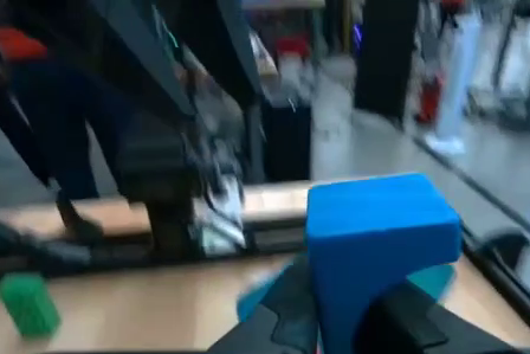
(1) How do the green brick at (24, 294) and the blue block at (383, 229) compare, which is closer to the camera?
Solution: the blue block
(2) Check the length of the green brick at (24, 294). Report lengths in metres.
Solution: 0.069 metres
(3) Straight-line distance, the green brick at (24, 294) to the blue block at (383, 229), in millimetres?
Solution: 399 millimetres
